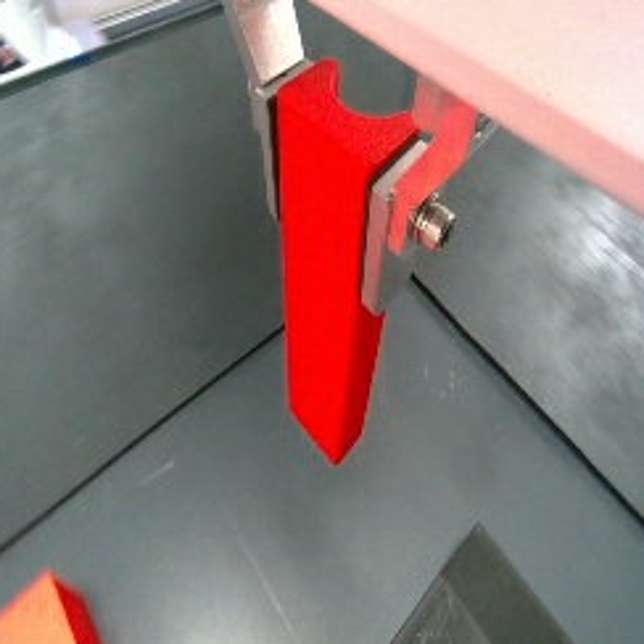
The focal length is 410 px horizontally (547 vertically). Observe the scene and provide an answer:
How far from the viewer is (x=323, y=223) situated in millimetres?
135

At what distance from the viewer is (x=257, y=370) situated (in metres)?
0.375

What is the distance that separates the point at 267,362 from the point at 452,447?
17.2 centimetres

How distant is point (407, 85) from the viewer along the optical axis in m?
0.449

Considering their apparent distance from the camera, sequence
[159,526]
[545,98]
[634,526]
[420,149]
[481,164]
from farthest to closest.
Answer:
[481,164] > [634,526] > [159,526] > [420,149] > [545,98]

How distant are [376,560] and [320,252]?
8.95 inches

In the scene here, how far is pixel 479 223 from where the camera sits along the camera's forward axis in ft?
1.314

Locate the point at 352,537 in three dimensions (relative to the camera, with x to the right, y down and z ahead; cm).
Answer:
(2.3, 12.3, 31.4)

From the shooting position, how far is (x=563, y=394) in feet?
1.174

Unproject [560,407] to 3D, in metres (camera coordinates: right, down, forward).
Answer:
(0.207, 0.056, 0.358)

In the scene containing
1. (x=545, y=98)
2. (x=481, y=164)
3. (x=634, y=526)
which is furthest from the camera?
(x=481, y=164)

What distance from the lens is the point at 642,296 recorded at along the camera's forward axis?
336 mm

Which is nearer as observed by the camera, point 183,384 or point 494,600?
point 494,600

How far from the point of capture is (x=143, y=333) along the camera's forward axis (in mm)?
327

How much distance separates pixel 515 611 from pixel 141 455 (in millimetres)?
288

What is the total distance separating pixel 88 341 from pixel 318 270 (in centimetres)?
23.6

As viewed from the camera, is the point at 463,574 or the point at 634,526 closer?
the point at 463,574

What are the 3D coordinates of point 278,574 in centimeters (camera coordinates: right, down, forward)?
(-3.2, 13.8, 29.9)

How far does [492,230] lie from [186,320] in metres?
0.288

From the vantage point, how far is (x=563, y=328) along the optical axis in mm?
361

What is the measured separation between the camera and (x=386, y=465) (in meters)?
0.343

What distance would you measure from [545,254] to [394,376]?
15.8cm

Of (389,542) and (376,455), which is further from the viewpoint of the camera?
(376,455)
